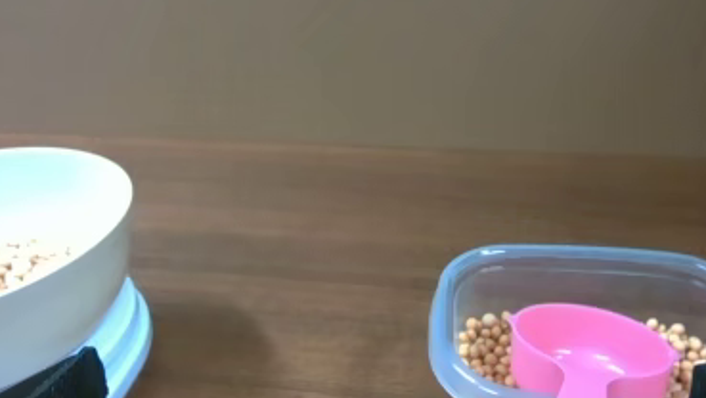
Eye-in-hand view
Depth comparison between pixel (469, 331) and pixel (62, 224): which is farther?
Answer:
Pixel (62, 224)
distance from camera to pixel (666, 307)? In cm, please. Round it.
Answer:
Around 32 centimeters
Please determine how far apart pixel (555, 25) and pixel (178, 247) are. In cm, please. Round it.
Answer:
Around 38 centimeters
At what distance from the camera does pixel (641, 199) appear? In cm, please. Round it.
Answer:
Around 52 centimeters
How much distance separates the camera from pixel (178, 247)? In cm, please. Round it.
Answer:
Around 48 centimeters
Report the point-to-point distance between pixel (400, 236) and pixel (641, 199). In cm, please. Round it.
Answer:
Around 22 centimeters
